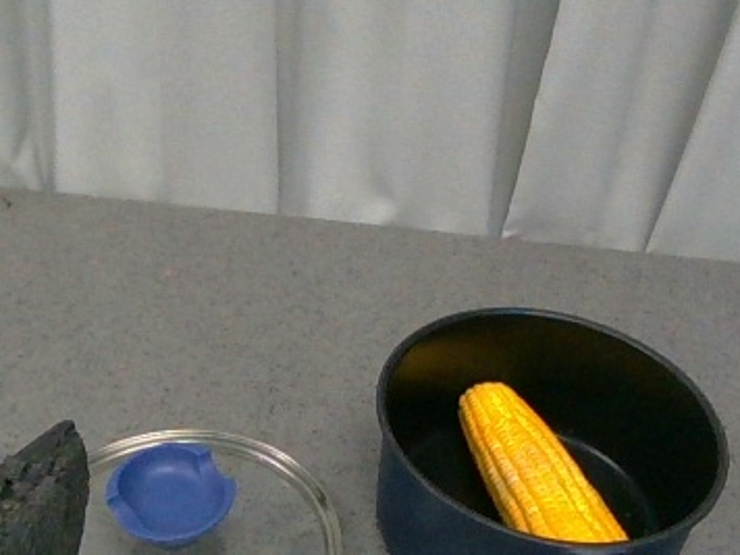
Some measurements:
- fingers to the pot at 456,547 forward along the tool axis: 184 mm.
- TCP correction for the pot at 456,547: 37 mm to the right, then 210 mm down.
